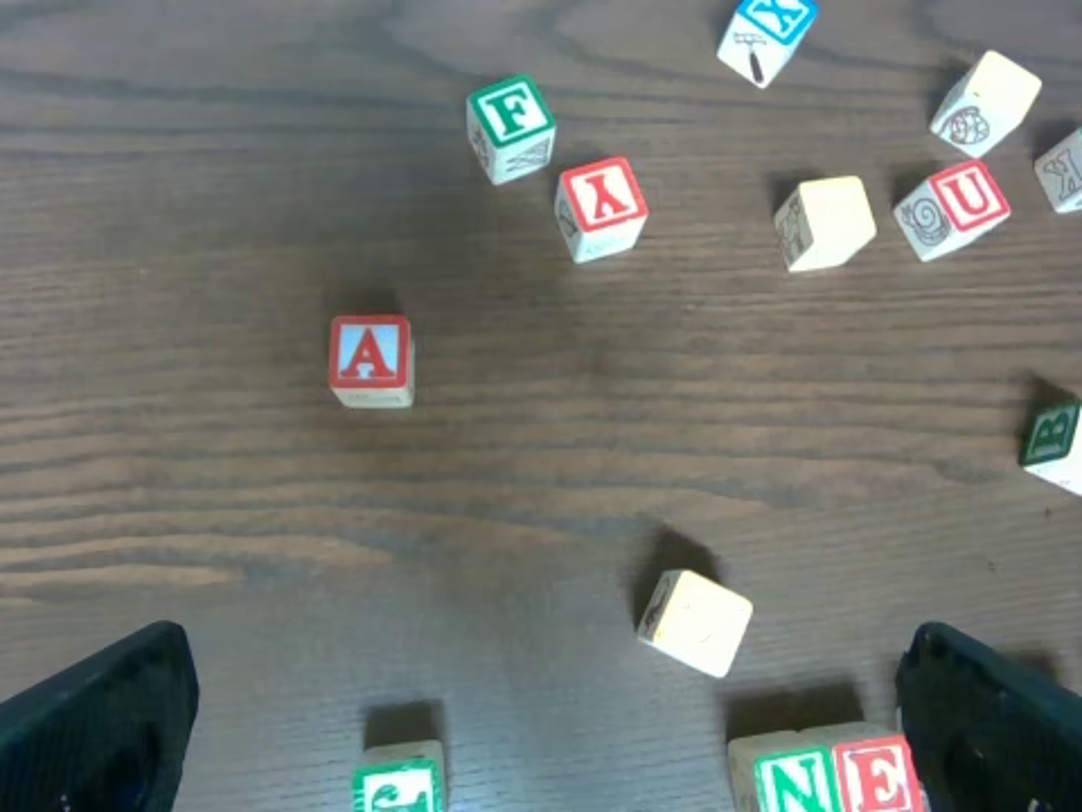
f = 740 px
### please estimate depth for the block at <990, 100>
Answer in millimetres.
341

### Quick one: is the block at <990, 100> under 50 mm wide? Write 1 for yes and 0 for no.
1

